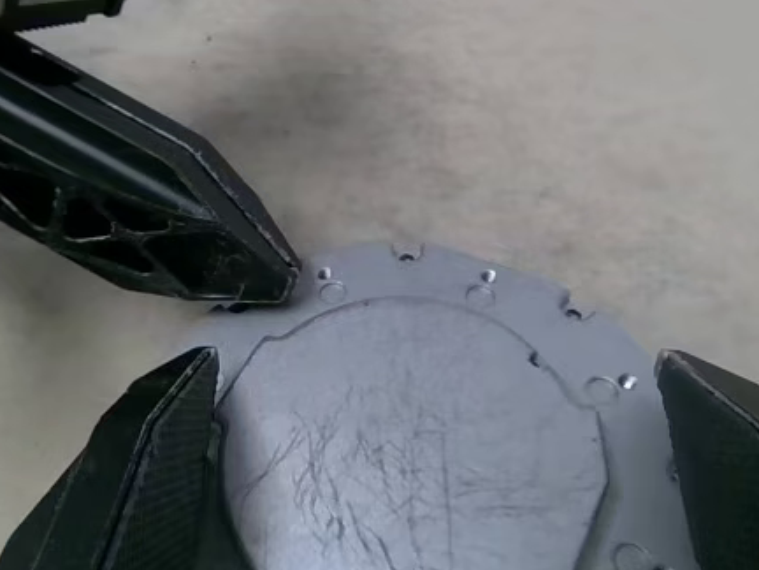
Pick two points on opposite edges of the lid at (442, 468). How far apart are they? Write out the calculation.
Actual size ≈ 6.3 cm
Opposite edges: (218, 468), (670, 468)
Apparent size = 670 − 218 = 452 px
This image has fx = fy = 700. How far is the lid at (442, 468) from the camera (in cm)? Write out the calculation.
Depth = focal length × actual size / apparent size = 700 × 6.3 / 452 = 9.8 cm
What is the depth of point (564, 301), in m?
0.115
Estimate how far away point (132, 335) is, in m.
0.146
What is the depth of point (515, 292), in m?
0.116
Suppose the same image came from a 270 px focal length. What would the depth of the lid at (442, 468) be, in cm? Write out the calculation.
Depth = focal length × actual size / apparent size = 270 × 6.3 / 452 = 3.8 cm
